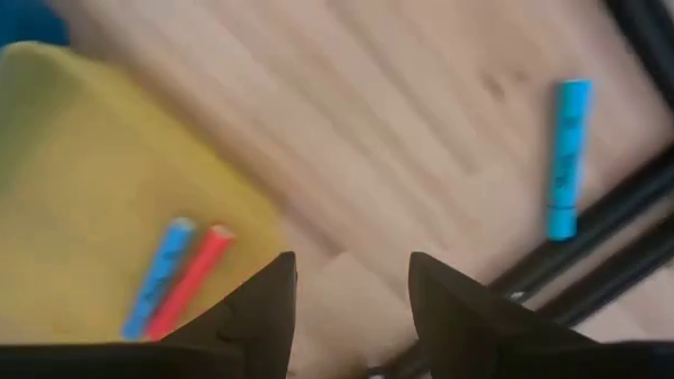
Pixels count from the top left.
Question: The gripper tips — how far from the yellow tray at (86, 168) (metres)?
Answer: 0.250 m

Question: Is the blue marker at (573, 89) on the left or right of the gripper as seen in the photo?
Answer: right

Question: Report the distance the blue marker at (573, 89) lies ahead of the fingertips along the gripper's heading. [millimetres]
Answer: 165 mm

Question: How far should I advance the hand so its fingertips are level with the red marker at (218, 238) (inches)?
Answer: 6.1 in

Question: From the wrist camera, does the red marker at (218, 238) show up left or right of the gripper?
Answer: left

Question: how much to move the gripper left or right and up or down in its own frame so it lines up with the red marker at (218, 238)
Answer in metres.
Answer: 0.087 m to the left; 0.064 m down

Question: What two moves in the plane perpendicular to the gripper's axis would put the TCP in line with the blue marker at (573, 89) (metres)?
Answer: 0.164 m to the right; 0.043 m up

